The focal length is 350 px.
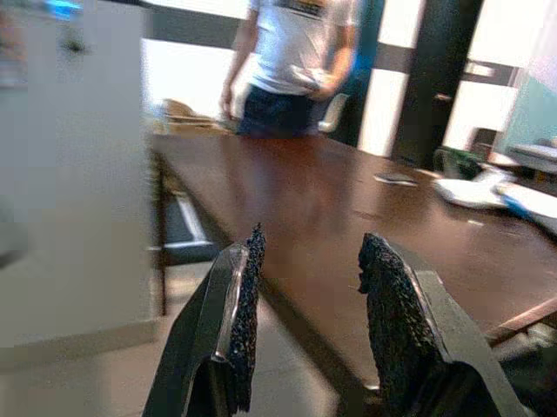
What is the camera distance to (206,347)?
0.224 feet

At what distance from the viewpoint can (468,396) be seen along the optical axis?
0.216 feet

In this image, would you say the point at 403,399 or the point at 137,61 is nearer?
the point at 403,399

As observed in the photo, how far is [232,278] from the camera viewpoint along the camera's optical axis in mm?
85

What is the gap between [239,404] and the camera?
7.2 centimetres

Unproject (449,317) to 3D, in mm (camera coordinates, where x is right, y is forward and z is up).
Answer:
(36, 74, -24)

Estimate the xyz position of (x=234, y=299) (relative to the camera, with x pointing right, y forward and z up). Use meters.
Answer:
(-0.010, 0.079, -0.021)

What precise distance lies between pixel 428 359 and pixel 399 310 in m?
0.01

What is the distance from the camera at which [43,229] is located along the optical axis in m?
0.93

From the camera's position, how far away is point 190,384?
0.06m

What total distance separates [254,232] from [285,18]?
129.2 centimetres

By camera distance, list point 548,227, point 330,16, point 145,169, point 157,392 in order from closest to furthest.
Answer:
point 157,392, point 548,227, point 145,169, point 330,16

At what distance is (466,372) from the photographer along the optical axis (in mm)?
65

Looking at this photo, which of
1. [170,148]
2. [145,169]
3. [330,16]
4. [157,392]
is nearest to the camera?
[157,392]

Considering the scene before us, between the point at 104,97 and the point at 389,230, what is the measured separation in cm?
75.3

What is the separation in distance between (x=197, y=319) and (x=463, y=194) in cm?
74.7

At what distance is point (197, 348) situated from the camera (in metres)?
0.07

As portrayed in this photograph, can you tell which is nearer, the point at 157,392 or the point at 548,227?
the point at 157,392

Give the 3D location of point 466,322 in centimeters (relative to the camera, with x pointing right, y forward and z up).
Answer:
(3.9, 7.3, -2.5)

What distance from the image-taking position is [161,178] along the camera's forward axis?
3.587 ft

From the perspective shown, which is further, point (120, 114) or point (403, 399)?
point (120, 114)

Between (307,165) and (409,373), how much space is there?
81.4cm

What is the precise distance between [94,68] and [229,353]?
0.95 m
